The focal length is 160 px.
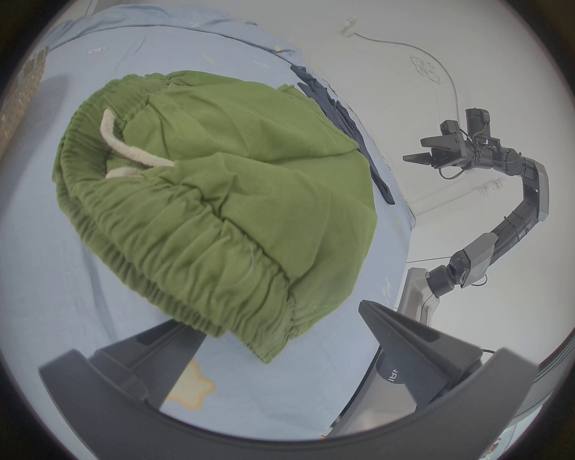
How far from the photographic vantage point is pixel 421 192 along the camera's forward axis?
0.645 meters

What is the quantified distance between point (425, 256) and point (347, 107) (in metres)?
0.902

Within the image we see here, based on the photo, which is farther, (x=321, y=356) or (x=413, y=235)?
(x=413, y=235)

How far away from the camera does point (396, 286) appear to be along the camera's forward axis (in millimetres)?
283

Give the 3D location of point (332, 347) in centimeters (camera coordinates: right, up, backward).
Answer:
(4.5, -11.9, -13.0)

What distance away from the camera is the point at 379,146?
73.2 cm

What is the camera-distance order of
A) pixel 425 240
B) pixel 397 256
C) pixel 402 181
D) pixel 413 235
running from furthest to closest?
pixel 402 181 → pixel 413 235 → pixel 425 240 → pixel 397 256

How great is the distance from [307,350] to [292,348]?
0.057ft

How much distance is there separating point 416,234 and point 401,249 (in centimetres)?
30.0

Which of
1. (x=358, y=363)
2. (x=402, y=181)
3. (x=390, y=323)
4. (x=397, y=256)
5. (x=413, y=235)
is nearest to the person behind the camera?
(x=390, y=323)

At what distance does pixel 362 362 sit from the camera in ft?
0.483

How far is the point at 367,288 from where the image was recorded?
8.03 inches

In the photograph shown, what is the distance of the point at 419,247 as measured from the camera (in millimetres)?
493

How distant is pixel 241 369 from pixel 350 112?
1102 millimetres

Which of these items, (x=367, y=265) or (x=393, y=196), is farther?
(x=393, y=196)

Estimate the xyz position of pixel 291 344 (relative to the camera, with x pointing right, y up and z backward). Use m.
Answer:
(0.003, -0.093, -0.108)

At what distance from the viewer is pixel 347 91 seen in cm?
74.9

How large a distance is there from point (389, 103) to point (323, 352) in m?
1.086

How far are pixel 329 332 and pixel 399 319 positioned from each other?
0.102 m

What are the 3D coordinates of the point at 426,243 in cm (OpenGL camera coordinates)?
(54.8, -5.3, -48.5)

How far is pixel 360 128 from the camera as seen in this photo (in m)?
0.689

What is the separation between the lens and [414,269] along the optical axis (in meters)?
0.397

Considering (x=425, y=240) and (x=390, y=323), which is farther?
(x=425, y=240)
